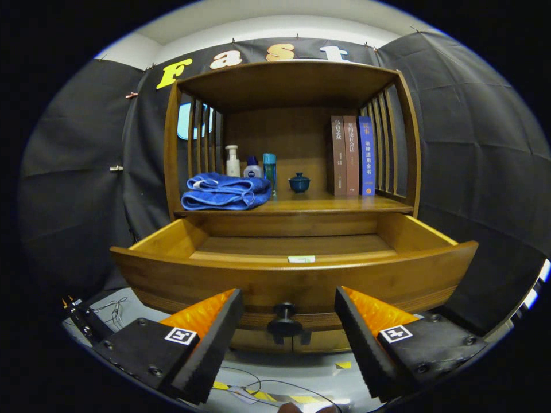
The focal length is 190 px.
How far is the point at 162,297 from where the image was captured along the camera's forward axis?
0.663 ft

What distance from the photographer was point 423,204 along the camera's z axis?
75.9 cm

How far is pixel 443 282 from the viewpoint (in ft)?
0.514

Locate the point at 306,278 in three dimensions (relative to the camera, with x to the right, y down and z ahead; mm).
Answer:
(28, 79, 166)

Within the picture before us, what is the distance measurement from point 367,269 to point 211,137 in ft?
2.058

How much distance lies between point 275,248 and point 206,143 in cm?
42.2

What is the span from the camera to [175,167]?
1.270 ft

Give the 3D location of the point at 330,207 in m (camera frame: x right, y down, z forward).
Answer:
(0.111, 0.001, 0.366)

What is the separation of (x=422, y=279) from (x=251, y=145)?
0.685 metres

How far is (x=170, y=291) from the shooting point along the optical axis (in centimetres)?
19.4

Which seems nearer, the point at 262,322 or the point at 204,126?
the point at 262,322

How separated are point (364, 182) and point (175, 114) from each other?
1.797 feet

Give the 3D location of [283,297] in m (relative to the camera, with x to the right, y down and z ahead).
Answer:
(0.006, 0.110, 0.175)

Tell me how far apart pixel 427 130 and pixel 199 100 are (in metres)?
1.034

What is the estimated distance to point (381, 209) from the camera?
0.332 metres

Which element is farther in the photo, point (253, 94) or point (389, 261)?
point (253, 94)

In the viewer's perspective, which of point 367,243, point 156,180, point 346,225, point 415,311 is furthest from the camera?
point 156,180

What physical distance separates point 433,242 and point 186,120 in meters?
1.286

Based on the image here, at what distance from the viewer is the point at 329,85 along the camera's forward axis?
0.414 m

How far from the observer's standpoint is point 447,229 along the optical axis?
604 mm

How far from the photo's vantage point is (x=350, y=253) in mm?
380

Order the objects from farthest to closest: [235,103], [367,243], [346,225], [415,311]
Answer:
[235,103]
[346,225]
[367,243]
[415,311]

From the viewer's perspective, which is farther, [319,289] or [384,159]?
[384,159]
